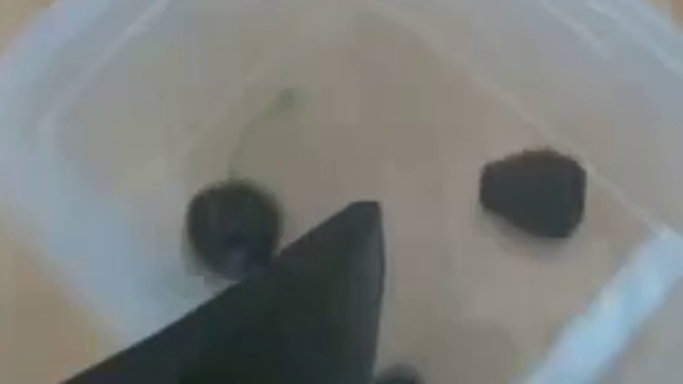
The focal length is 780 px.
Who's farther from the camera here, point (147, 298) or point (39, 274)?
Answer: point (39, 274)
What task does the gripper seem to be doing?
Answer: It seems to be picking up or placing small fruit-like items in a clear container.
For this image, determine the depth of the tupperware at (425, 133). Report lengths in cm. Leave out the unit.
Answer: 21.5
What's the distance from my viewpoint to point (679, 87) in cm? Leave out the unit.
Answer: 18.2
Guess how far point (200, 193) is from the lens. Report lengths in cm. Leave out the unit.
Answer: 21.3
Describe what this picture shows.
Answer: A blurry view shows a black gripper finger reaching over a clear plastic container holding small dark items, one round with a thin stem and another shaped like a berry.
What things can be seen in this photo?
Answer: clear plastic container, dark cherry-like item with a stem, dark berry-like item, partly hidden dark item, black gripper finger
